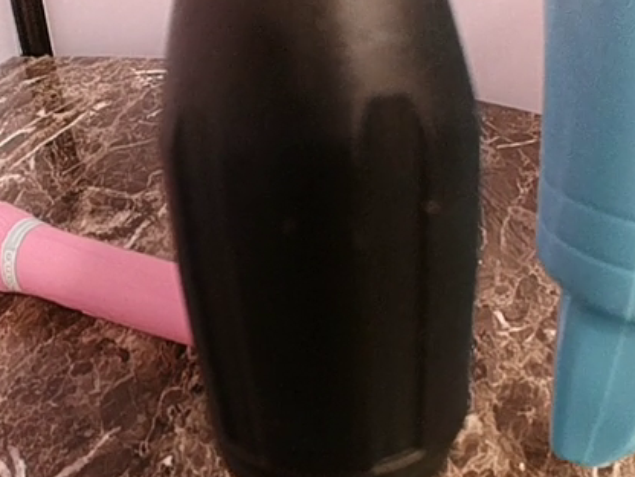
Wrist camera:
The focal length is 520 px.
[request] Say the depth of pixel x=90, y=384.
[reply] Estimated at 20.4 cm.
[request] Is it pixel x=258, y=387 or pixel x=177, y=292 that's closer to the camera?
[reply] Going with pixel x=258, y=387.
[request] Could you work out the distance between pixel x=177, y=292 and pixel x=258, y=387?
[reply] I get 17.7 cm.
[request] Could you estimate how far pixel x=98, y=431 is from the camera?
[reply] The camera is 18.7 cm from pixel x=98, y=431.
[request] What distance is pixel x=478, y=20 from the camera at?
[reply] 44.6 cm or so.
